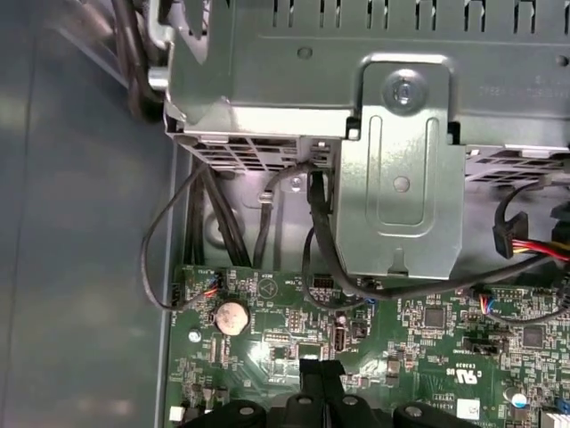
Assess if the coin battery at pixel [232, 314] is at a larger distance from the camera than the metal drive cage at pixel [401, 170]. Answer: Yes
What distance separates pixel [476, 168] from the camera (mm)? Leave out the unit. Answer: 181
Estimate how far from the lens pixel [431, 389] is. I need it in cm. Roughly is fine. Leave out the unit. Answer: 21
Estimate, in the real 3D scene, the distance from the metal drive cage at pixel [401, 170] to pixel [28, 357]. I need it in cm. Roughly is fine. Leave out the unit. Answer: 14
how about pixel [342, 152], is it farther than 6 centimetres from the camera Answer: Yes
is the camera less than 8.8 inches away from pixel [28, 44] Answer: Yes
